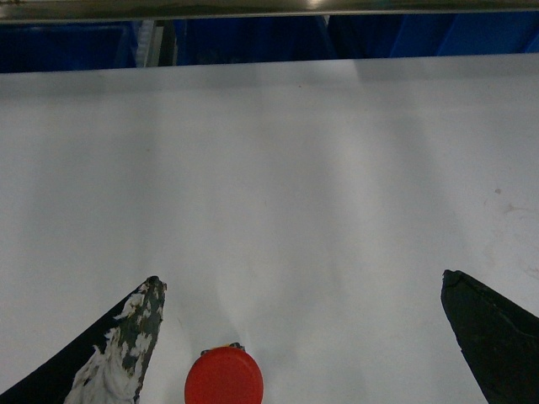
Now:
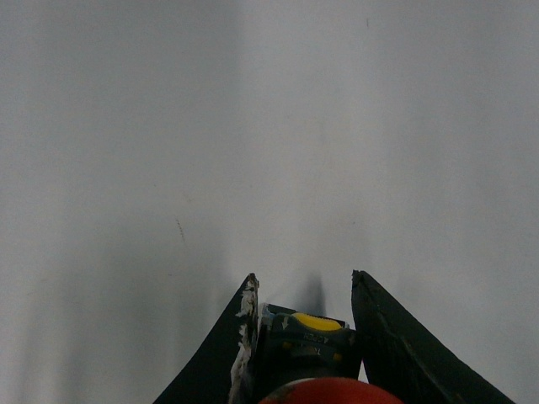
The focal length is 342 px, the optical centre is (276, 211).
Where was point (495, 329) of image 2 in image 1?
[351, 357]
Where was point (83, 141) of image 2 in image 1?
[128, 287]
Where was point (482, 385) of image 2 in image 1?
on the gripper
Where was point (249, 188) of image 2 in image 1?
[216, 300]
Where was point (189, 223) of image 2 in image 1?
[187, 323]
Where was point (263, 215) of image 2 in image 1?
[225, 313]
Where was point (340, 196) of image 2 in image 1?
[264, 298]
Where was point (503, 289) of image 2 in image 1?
[353, 335]
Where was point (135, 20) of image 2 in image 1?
[150, 220]
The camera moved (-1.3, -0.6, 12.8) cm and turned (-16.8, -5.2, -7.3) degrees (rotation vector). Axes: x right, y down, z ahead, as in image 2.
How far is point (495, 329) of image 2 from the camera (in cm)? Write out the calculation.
Same point in image 1: (351, 357)
Lens distortion: small
Without the rotation = (351, 357) rotated by (16.8, 5.2, 7.3) degrees = (365, 260)
Shift in x = 365 − 495 = -130 px
Pixels from centre = 365 − 276 = 89 px
Depth = (focal length × move right − pixels from centre × move ahead) ÷ shift = (342 × (-1.3) − 89 × 12.8) ÷ (-130) = (-444.6 − 1139.2) ÷ (-130) = -1583.8 ÷ (-130) = 12.2 cm
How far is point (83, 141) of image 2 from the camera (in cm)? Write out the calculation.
Same point in image 1: (128, 287)
Lens distortion: small
Without the rotation = (128, 287) rotated by (16.8, 5.2, 7.3) degrees = (164, 168)
Shift in x = 164 − 83 = 81 px
Pixels from centre = 164 − 276 = -112 px
Depth = (focal length × move right − pixels from centre × move ahead) ÷ shift = (342 × (-1.3) − (-112) × 12.8) ÷ 81 = (-444.6 − (-1433.6)) ÷ 81 = 989 ÷ 81 = 12.2 cm
